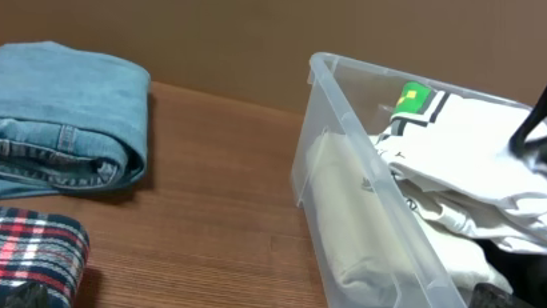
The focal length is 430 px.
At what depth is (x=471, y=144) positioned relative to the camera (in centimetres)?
36.5

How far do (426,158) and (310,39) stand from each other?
11.20 inches

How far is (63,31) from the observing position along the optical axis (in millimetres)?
541

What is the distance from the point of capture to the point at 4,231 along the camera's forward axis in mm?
246

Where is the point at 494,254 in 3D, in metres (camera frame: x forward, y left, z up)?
(0.346, -0.174, -0.079)

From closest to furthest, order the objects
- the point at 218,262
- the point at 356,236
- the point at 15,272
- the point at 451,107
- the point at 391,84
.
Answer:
the point at 15,272 < the point at 356,236 < the point at 218,262 < the point at 451,107 < the point at 391,84

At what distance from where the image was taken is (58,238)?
25.2 centimetres

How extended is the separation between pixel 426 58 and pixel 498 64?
0.107 meters

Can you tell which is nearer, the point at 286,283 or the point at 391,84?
the point at 286,283

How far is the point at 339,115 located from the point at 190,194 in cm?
16.6

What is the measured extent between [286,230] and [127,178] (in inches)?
5.84

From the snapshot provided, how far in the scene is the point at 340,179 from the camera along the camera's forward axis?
33.6 centimetres

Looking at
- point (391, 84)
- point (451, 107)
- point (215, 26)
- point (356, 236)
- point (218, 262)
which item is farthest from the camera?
point (215, 26)

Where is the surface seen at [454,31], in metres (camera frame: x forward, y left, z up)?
(0.580, -0.240, 0.164)

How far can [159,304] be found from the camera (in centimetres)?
29.1

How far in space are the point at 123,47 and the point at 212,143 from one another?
191mm

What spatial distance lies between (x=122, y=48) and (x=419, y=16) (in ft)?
1.281

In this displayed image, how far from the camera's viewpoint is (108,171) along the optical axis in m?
0.348

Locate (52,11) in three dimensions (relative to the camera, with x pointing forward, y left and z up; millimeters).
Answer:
(527, 275, 178)

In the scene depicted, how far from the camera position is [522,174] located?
33.5cm

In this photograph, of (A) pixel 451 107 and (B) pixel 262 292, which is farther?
(A) pixel 451 107

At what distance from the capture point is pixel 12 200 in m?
0.332

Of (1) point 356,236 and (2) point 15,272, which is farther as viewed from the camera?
(1) point 356,236
